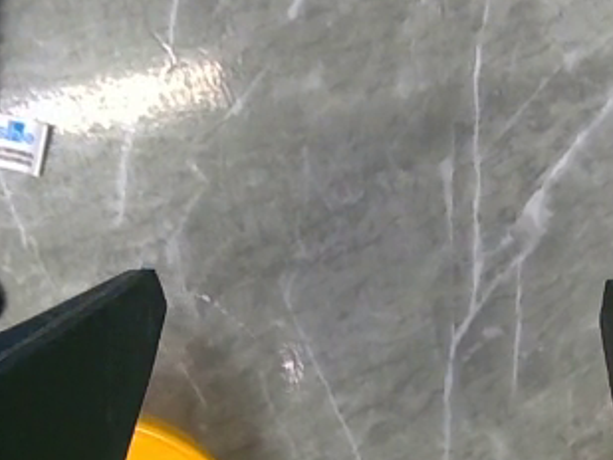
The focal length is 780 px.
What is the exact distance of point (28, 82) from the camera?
0.986 ft

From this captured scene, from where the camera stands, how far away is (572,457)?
0.341 metres

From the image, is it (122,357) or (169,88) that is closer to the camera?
(122,357)

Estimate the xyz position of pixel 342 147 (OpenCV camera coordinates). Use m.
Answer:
(0.015, -0.033, 0.315)

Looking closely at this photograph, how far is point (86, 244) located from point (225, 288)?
5.5 centimetres

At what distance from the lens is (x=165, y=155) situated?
30.8cm

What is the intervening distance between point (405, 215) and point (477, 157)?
3.9 cm

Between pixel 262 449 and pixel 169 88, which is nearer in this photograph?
pixel 169 88

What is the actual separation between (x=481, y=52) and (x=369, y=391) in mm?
149

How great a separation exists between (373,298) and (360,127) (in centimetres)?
7.1

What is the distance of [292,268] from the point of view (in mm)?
319

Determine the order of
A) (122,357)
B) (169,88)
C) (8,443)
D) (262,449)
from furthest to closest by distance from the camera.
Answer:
(262,449) > (169,88) > (122,357) > (8,443)

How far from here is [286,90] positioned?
1.017 ft

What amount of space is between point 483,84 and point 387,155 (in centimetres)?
5.1

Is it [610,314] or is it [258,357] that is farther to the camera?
[258,357]

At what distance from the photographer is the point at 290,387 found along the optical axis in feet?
1.063

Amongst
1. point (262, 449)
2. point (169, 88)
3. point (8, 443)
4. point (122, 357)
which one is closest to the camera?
point (8, 443)

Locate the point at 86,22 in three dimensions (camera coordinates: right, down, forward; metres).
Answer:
(-0.081, -0.078, 0.300)

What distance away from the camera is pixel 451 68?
0.315m

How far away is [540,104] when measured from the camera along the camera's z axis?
32.1 centimetres

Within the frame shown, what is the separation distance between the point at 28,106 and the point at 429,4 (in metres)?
0.159

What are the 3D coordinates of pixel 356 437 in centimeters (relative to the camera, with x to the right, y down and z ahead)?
(2.2, 8.7, 32.9)

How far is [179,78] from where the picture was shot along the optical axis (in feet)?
1.002
